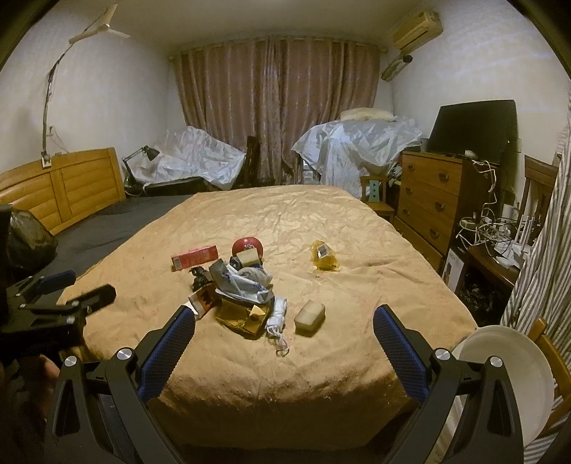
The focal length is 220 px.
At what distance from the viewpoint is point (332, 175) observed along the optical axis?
81.73 inches

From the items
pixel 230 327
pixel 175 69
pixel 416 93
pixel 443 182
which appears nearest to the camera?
pixel 230 327

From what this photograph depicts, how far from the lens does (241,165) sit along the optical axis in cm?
235.2

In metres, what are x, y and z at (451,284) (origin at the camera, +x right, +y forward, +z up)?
(0.961, 0.995, -0.292)

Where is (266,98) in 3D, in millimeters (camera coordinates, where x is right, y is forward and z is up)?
(-236, 2380, 1655)

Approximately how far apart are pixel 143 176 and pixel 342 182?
6.535 feet

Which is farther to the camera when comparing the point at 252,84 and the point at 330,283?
the point at 252,84

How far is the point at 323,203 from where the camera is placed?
112.1 centimetres

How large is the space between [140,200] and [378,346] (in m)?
1.932

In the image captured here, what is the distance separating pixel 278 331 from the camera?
1.088ft

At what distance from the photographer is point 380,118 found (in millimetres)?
2126

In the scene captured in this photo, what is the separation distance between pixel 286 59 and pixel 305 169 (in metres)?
1.523

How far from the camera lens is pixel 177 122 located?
8.277ft

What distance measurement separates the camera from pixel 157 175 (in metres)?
1.928

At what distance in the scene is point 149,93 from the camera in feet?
6.315

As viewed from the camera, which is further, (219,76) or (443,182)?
(219,76)

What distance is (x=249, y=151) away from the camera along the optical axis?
2363mm

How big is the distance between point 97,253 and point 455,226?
1.808m

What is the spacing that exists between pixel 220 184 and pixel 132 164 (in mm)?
1012

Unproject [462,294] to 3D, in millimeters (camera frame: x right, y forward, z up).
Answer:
(900, 827, -304)

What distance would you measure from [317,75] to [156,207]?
244.6 cm

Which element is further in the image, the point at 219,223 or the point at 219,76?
the point at 219,76

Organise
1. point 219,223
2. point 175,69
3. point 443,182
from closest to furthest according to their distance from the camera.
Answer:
point 219,223 < point 443,182 < point 175,69
